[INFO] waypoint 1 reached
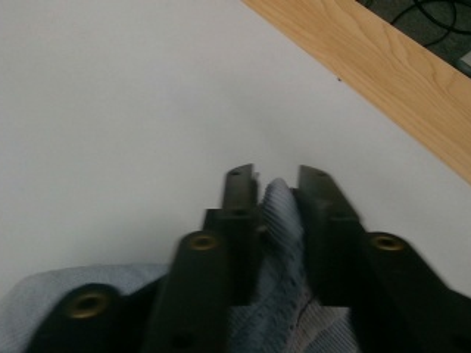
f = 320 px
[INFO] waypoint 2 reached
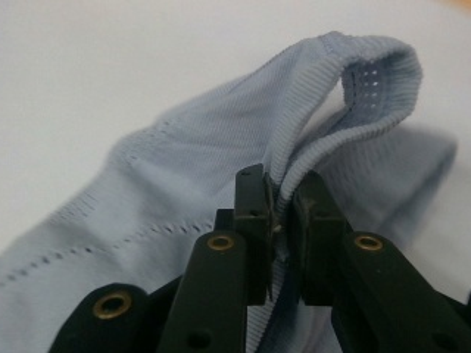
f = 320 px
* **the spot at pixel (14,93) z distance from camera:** 21.1 cm
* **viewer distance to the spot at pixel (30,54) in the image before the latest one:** 21.3 cm
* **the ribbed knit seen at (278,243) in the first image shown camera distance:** 9.4 cm
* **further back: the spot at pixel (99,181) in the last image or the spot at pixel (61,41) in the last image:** The spot at pixel (61,41) in the last image
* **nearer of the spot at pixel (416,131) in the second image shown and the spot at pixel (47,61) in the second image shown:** The spot at pixel (416,131) in the second image shown
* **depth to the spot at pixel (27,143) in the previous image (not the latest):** 18.3 cm
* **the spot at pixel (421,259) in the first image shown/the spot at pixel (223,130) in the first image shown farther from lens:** The spot at pixel (223,130) in the first image shown
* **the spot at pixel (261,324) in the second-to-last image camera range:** 9.2 cm
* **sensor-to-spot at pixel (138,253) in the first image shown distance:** 15.6 cm
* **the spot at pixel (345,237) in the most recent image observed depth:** 7.2 cm
